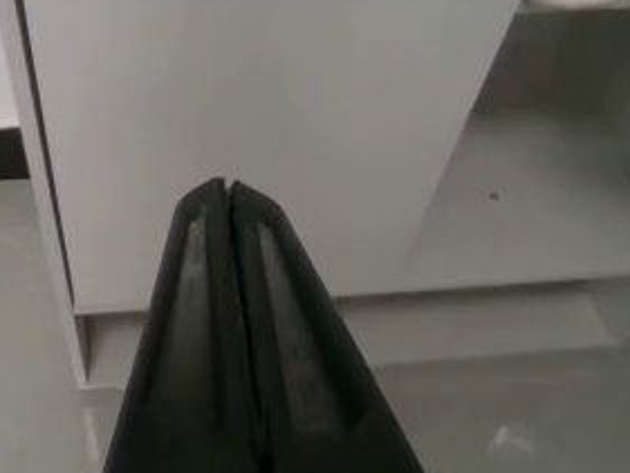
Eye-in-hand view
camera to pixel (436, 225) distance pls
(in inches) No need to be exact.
It's about 23 inches away.
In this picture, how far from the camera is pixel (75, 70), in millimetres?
It's roughly 332 millimetres from the lens.
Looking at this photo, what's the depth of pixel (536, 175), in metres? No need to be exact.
Pixel (536, 175) sits about 0.63 metres away.
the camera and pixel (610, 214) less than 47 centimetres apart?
No
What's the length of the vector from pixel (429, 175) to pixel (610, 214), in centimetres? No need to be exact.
Just about 22 centimetres.
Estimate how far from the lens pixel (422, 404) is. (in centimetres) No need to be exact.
Depth: 66 centimetres.
